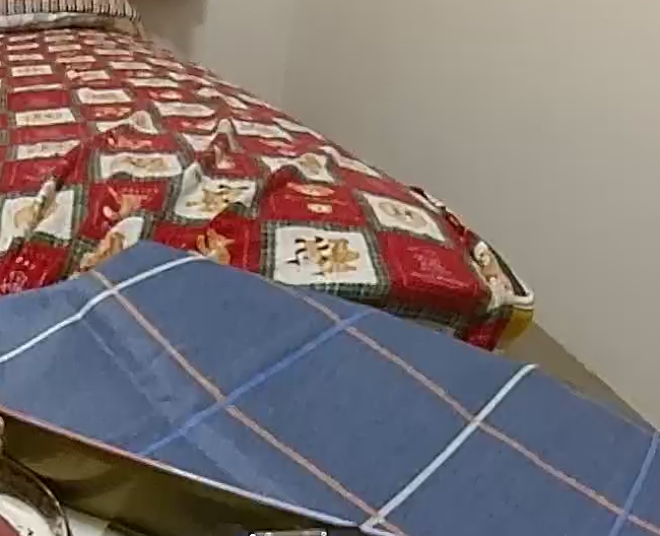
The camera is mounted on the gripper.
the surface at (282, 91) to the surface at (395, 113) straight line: 0.76 m
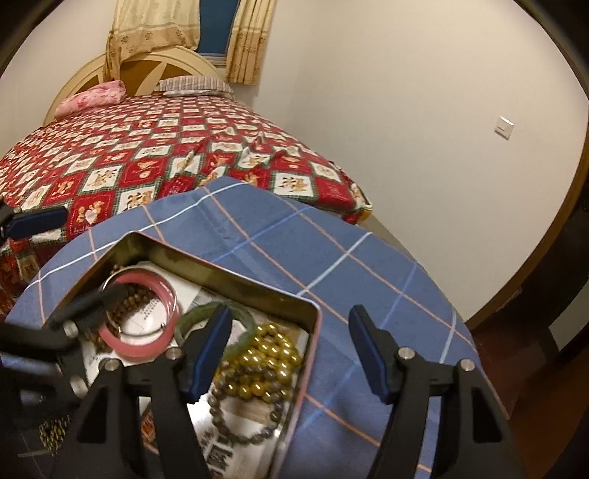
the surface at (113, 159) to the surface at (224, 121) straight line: 0.52 m
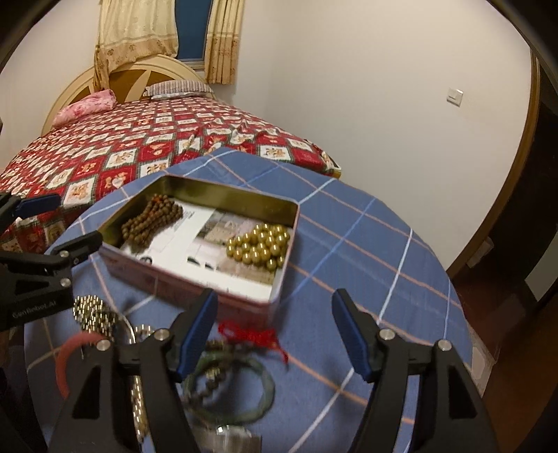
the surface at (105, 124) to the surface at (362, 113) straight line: 1.61 m
